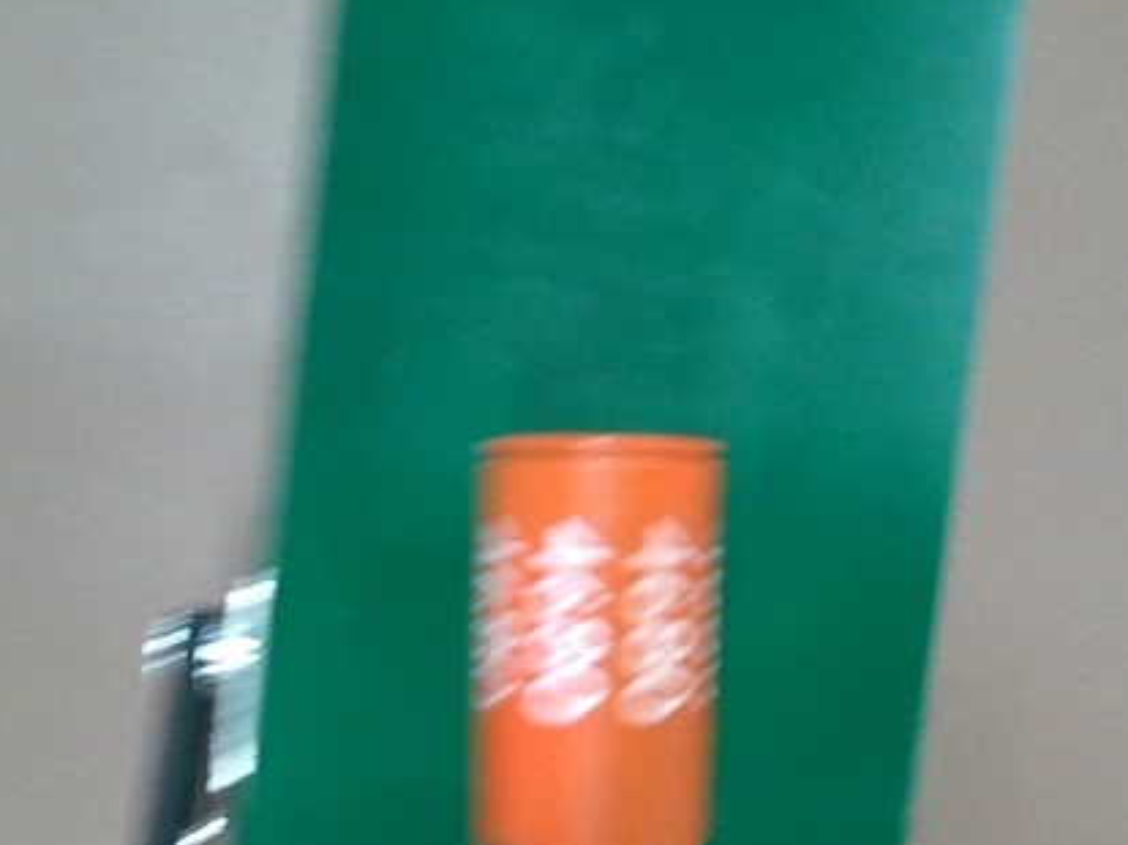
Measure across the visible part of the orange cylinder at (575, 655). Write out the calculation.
Physical size ≈ 5.2 cm
Edge pixels: (475, 651), (715, 661)
Apparent size = √((715 − 475)² + (661 − 651)²) = 240 px
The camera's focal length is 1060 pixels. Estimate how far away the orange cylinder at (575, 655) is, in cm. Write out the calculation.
Depth = focal length × physical size / apparent size = 1060 × 5.2 / 240 = 23.0 cm
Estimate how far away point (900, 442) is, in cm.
22.9
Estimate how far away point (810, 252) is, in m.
0.228
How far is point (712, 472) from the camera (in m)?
0.229
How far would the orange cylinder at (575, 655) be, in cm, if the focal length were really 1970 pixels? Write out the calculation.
Depth = focal length × physical size / apparent size = 1970 × 5.2 / 240 = 42.7 cm
